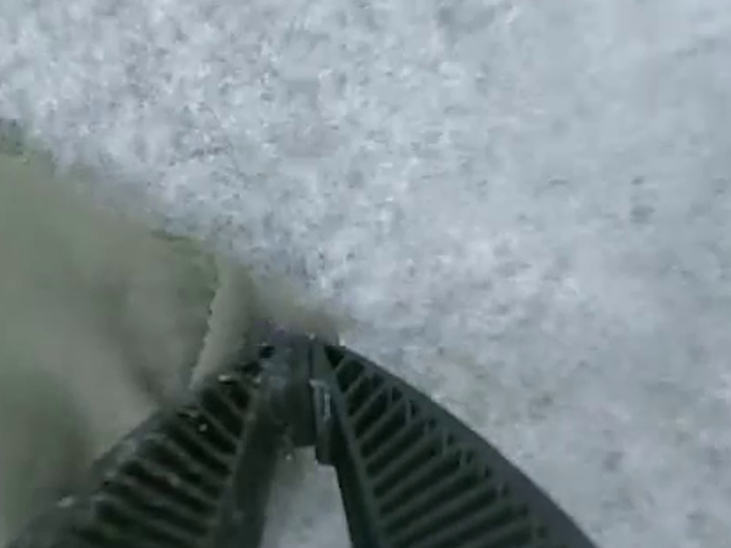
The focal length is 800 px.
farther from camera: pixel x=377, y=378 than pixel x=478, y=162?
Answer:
no
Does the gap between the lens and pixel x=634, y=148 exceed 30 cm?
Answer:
no
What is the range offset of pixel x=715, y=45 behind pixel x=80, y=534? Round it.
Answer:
7 cm
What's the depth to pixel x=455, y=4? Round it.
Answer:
15 cm
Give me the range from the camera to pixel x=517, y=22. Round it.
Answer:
15 cm
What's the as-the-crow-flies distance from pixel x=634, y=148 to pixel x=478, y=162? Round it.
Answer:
3 cm
